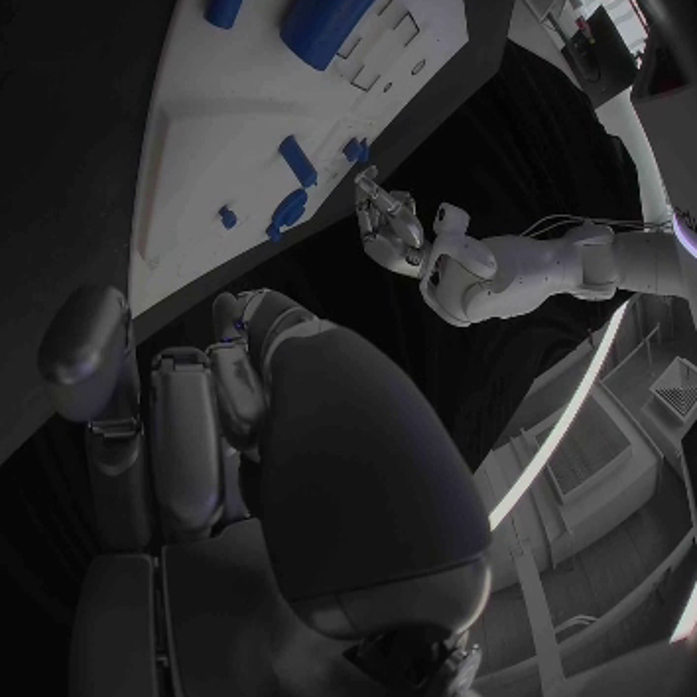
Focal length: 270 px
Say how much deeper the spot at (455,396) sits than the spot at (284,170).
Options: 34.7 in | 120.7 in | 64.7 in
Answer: 34.7 in
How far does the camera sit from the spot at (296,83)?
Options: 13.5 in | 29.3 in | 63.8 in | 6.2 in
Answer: 6.2 in
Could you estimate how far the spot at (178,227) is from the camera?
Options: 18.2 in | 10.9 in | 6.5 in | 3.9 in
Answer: 6.5 in
